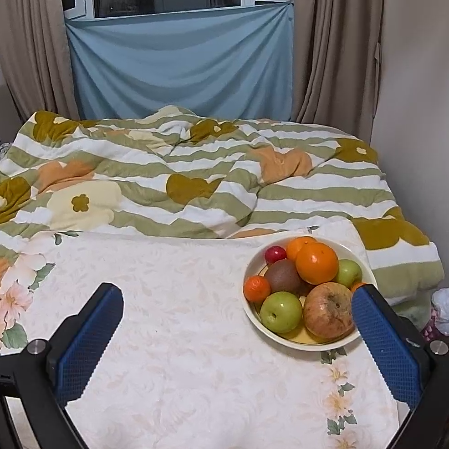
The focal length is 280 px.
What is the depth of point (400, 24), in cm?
85.3
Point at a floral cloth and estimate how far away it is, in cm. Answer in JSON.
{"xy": [189, 354], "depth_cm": 32.4}
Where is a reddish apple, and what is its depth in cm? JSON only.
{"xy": [328, 315], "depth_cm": 29.6}
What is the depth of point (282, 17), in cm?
122.0
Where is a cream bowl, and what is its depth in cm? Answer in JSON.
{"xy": [364, 262], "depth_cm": 39.0}
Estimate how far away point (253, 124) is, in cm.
129.6
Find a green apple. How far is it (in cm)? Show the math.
Position in the image: (281, 311)
Opposite edges: (264, 326), (299, 299)
Size in pixels = sqrt((299 - 264)^2 + (326 - 299)^2) = 44 px
Physical size ≈ 5.3 cm
Distance from the camera = focal length * physical size / size in pixels = 280 * 5.3 / 44 = 33.7 cm
